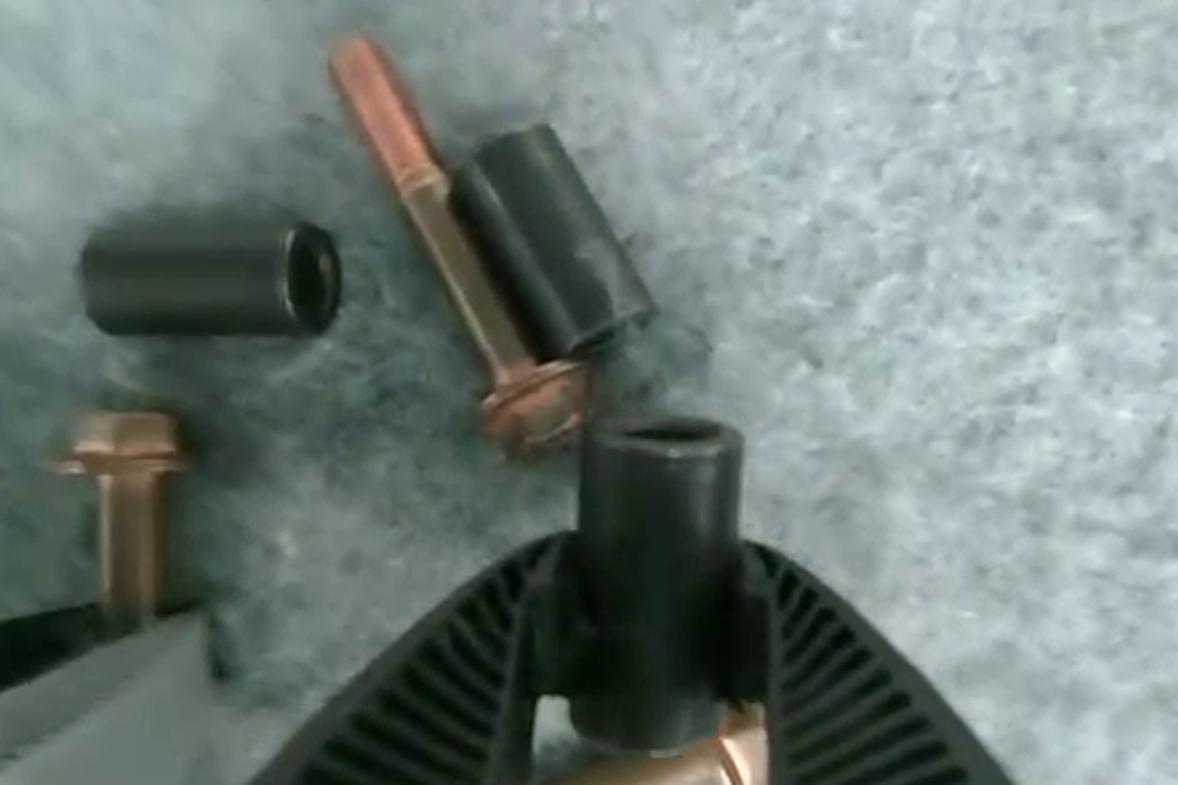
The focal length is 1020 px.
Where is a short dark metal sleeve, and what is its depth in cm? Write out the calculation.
Pixel: (210, 278)
Edge pixels: (210, 221), (210, 335)
Size in the image = 335 − 221 = 114 px
Real size ≈ 1.7 cm
Depth = focal length × real size ÷ size in the image = 1020 × 1.7 ÷ 114 = 15.2 cm
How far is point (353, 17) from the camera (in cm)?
17.0
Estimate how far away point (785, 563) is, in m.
0.122
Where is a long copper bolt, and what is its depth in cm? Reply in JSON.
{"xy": [533, 403], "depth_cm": 15.1}
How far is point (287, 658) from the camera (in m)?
0.162
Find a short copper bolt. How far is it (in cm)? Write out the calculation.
Pixel: (123, 449)
Edge pixels: (102, 601), (127, 412)
Size in the image = √((127 − 102)² + (601 − 412)²) = 191 px
Real size ≈ 3.0 cm
Depth = focal length × real size ÷ size in the image = 1020 × 3.0 ÷ 191 = 16.0 cm
